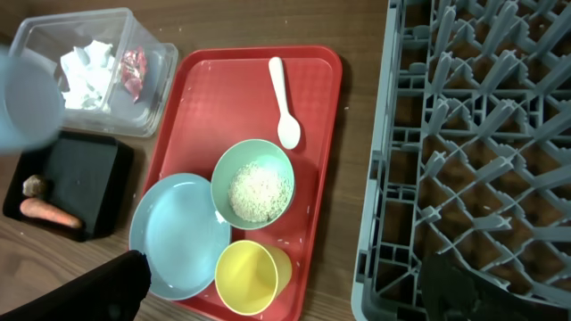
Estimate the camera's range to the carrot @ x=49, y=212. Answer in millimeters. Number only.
522

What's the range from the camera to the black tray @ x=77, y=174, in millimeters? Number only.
562

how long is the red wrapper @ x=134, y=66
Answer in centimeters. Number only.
8.5

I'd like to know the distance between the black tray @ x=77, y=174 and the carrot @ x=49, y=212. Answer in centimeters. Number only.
8.2

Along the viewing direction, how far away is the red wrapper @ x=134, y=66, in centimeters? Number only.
48.1

